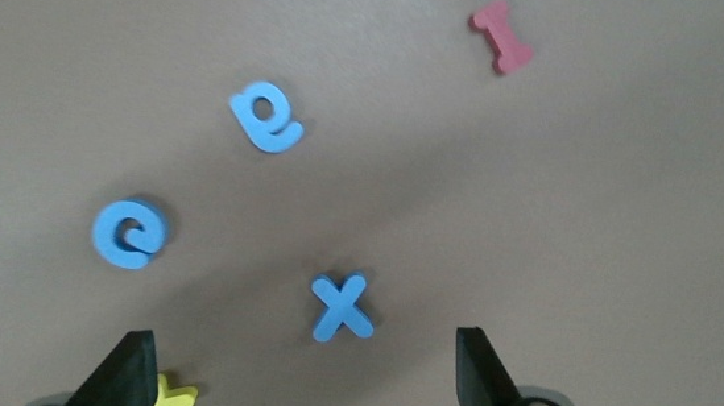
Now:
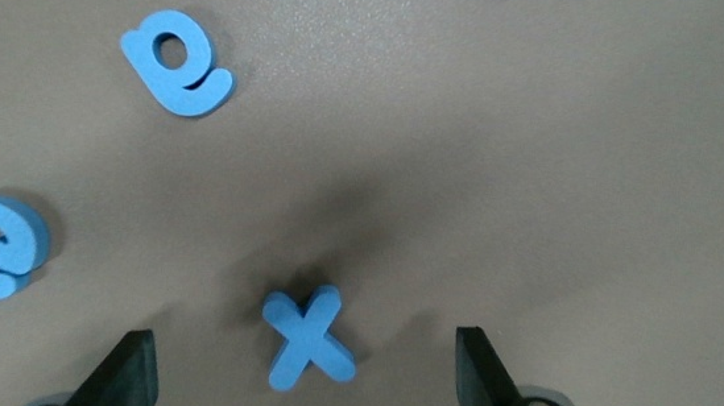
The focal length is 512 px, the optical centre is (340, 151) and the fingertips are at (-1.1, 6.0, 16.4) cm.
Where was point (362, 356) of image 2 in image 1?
[378, 321]
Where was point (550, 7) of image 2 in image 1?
[517, 89]
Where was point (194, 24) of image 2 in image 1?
[279, 92]
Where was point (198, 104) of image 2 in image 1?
[278, 145]
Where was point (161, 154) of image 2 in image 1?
[249, 176]
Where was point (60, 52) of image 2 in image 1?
[187, 105]
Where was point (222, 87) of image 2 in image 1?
[295, 134]
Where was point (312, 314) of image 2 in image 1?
[345, 290]
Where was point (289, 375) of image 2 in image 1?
[327, 332]
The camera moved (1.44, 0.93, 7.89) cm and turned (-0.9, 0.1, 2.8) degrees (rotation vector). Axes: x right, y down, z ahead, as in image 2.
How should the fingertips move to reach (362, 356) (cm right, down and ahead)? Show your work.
Match in image 1: (378, 321)
Lens distortion: small
Corrected for the turn = (378, 321) rotated by (0.9, -0.1, -2.8) degrees = (385, 310)
Parallax in y = 310 - 356 = -46 px
Pixels from centre = 310 - 151 = 159 px
Depth = (focal length · move down - pixels from centre · move ahead) / parallax = (512 · 0.93 - 159 · 7.89) / (-46) = (476.16 - 1254.51) / (-46) = -778.35 / (-46) = 16.9 cm
Right of the camera = (x - centre x) · depth / focal length = (362 - 340) · 16.9 / 512 = 0.7 cm
Down from the camera = (y - centre y) · depth / focal length = (356 - 151) · 16.9 / 512 = 6.8 cm
From the fingertips = (right, down, depth) - fingertips = (0.7, 6.8, 16.9) - (-1.1, 6.0, 16.4) = (1.8, 0.8, 0.5) cm
Between the fingers? yes
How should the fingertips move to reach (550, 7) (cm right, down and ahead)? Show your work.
Match in image 1: (517, 89)
Lens distortion: small
Corrected for the turn = (517, 89) rotated by (0.9, -0.1, -2.8) degrees = (513, 72)
Parallax in y = 72 - 7 = 65 px
Pixels from centre = 72 - 151 = -79 px
Depth = (focal length · move down - pixels from centre · move ahead) / parallax = (512 · 0.93 - (-79) · 7.89) / 65 = (476.16 - (-623.31)) / 65 = 1099.47 / 65 = 16.9 cm
Right of the camera = (x - centre x) · depth / focal length = (550 - 340) · 16.9 / 512 = 6.9 cm
Down from the camera = (y - centre y) · depth / focal length = (7 - 151) · 16.9 / 512 = -4.8 cm
From the fingertips = (right, down, depth) - fingertips = (6.9, -4.8, 16.9) - (-1.1, 6.0, 16.4) = (8.0, -10.8, 0.5) cm
Between the fingers? no
